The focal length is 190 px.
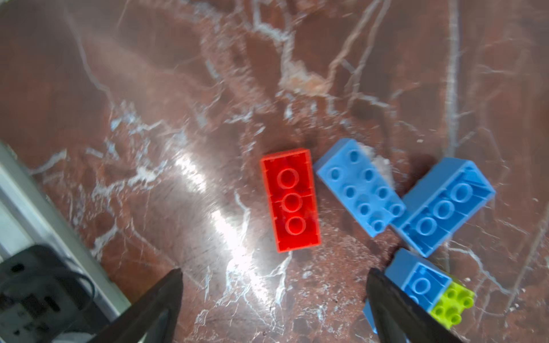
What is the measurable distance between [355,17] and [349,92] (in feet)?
0.151

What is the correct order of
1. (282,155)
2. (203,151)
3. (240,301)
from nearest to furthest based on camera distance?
(282,155) → (203,151) → (240,301)

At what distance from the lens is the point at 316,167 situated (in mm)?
140

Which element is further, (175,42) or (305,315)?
(305,315)

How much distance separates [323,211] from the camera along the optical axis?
15.8cm

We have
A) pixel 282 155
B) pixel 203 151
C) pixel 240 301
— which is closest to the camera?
pixel 282 155

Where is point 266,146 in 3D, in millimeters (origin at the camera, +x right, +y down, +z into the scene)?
(-6, -17, 146)

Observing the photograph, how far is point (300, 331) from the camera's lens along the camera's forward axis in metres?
0.177

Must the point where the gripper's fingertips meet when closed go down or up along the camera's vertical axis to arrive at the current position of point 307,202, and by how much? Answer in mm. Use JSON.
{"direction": "up", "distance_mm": 30}

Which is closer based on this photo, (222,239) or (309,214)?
(309,214)

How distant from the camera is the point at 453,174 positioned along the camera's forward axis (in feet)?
0.431

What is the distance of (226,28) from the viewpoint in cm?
13.0

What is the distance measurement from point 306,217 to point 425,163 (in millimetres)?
105

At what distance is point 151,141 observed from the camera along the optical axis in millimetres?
142

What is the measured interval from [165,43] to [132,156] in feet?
0.259

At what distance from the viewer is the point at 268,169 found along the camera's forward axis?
0.130 meters

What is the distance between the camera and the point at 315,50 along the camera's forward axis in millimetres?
135

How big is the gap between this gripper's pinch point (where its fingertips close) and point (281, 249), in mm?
44

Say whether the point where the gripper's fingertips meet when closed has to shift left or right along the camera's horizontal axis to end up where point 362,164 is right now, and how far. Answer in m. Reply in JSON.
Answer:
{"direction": "right", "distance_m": 0.062}

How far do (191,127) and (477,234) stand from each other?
0.252 m

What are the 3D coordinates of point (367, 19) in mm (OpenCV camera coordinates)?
(65, -97, 133)

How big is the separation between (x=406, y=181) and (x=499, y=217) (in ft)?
0.300

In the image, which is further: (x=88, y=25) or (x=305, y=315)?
(x=305, y=315)

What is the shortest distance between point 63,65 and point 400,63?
0.234 m

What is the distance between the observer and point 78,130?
138mm

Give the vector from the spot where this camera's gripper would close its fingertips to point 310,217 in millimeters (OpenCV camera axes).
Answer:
(27, -20, 43)

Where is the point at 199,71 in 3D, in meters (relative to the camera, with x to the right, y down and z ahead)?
(-0.052, -0.065, 0.134)
